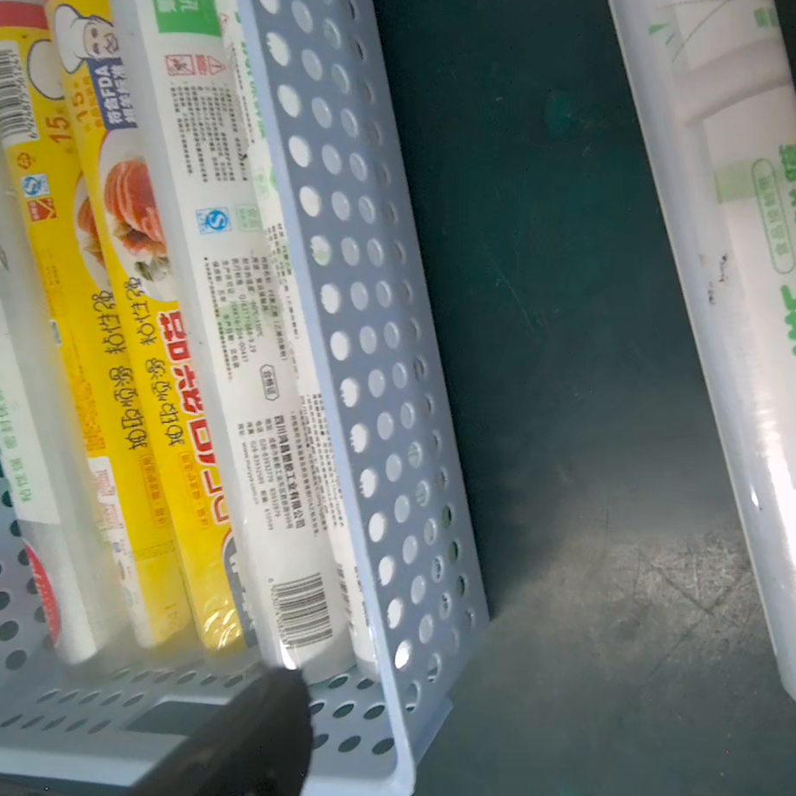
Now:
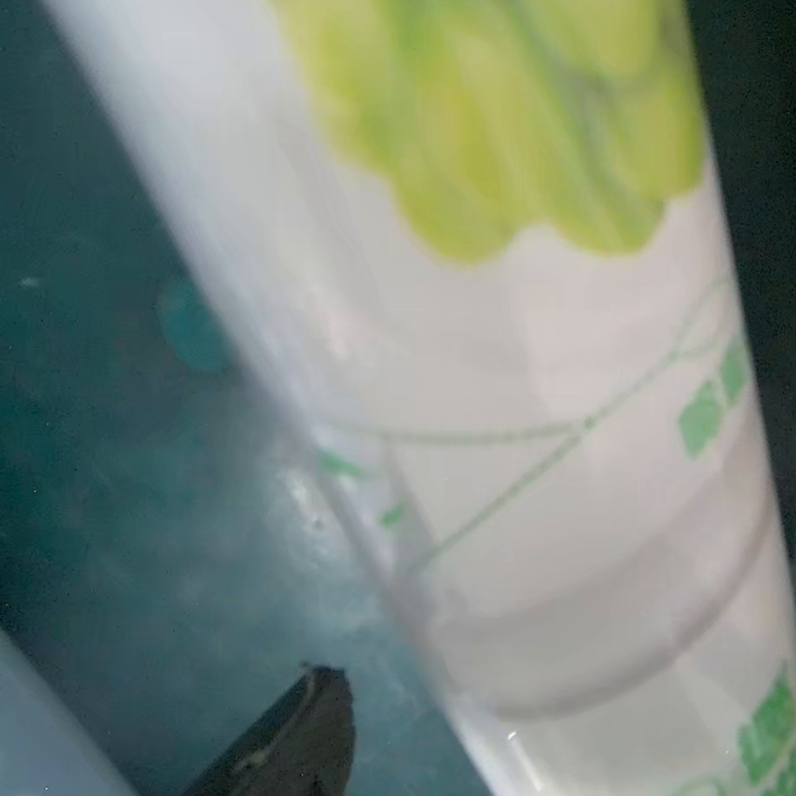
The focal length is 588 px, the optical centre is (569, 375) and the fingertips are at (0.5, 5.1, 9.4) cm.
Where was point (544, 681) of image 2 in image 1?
[707, 99]
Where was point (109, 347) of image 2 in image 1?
[521, 126]
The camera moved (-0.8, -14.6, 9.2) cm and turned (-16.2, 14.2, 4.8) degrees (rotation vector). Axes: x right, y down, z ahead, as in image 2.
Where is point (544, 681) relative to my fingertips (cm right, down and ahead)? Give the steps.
Match in image 1: (707, 99)
Lens distortion: small, but non-square pixels can throw off triangulation
Depth ≈ 5.5 cm
Right of the camera ≈ -0.2 cm
Down from the camera ≈ 2.7 cm
From the fingertips = (right, down, depth) - fingertips = (-0.2, 2.7, 5.5) - (0.5, 5.1, 9.4) = (-0.7, -2.4, -3.9) cm
Between the fingers? no
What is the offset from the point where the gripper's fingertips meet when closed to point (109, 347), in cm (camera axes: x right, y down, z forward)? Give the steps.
Match in image 1: (521, 126)
Lens distortion: small, but non-square pixels can throw off triangulation
Depth ≈ 9.8 cm
Right of the camera = (x - centre x) * depth / focal length = (109 - 569) * 9.8 / 588 = -7.7 cm
Down from the camera = (y - centre y) * depth / focal length = (347 - 375) * 9.8 / 588 = -0.5 cm
From the fingertips = (right, down, depth) - fingertips = (-7.7, -0.5, 9.8) - (0.5, 5.1, 9.4) = (-8.2, -5.6, 0.4) cm
Between the fingers? no
